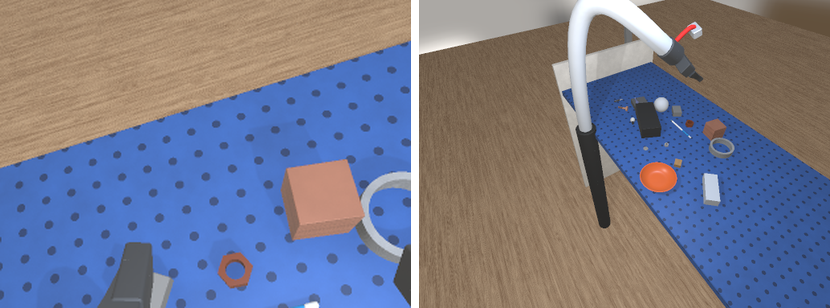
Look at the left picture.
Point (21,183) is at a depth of 0.455 m.
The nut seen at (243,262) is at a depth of 0.367 m.
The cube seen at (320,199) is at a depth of 0.348 m.
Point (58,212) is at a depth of 0.431 m.
